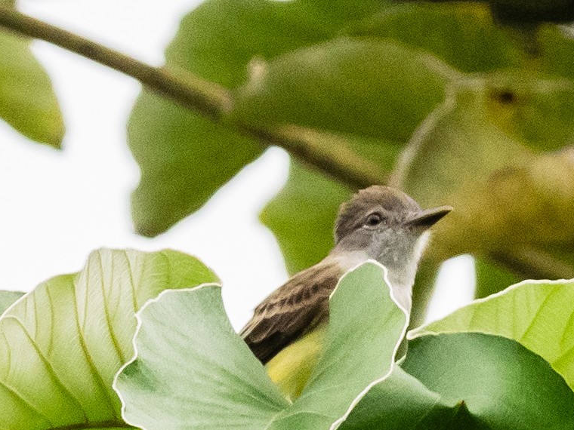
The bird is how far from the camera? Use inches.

21.0 inches

